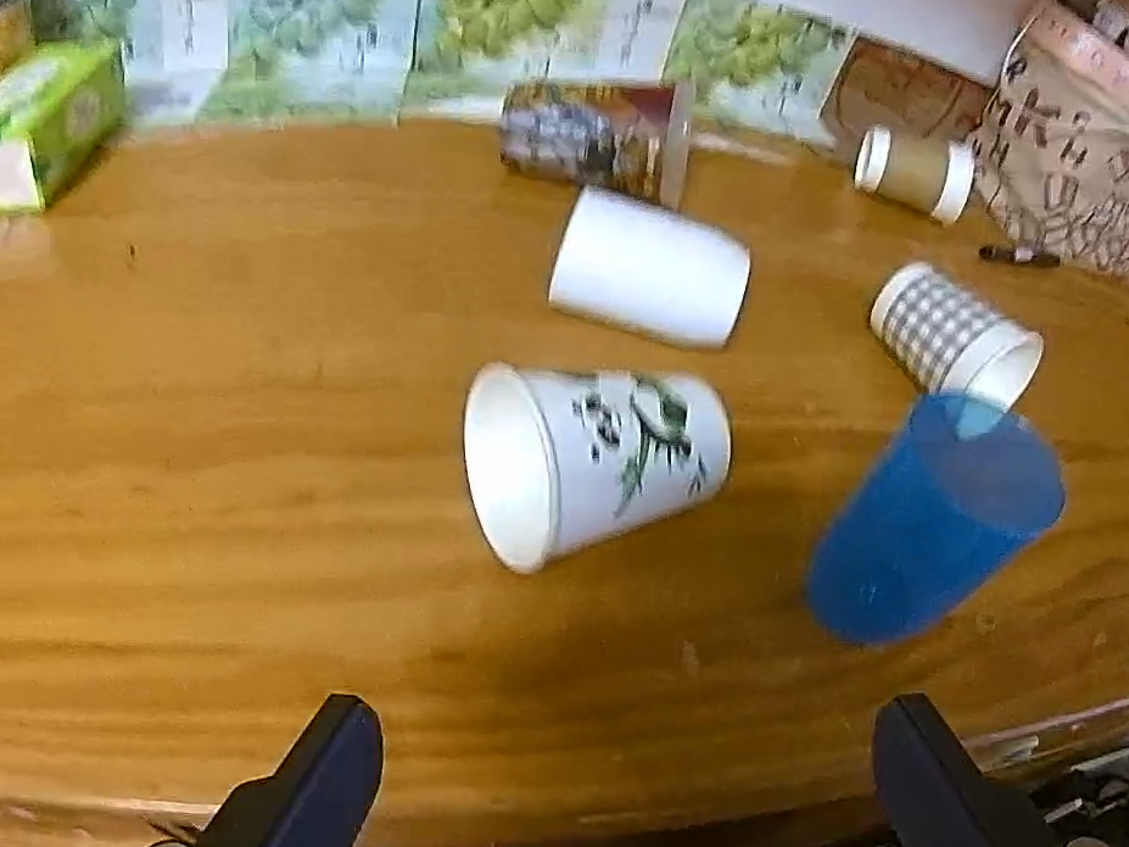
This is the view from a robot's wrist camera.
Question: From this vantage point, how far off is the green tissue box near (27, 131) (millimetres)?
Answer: 290mm.

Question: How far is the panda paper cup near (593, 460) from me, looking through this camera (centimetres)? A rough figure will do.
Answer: 24cm.

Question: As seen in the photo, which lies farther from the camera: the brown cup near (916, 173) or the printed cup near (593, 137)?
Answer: The brown cup.

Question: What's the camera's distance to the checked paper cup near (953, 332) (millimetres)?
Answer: 369mm.

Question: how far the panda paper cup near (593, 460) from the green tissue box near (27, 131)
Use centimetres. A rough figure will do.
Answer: 40cm.

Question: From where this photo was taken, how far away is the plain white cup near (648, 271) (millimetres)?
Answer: 335mm.

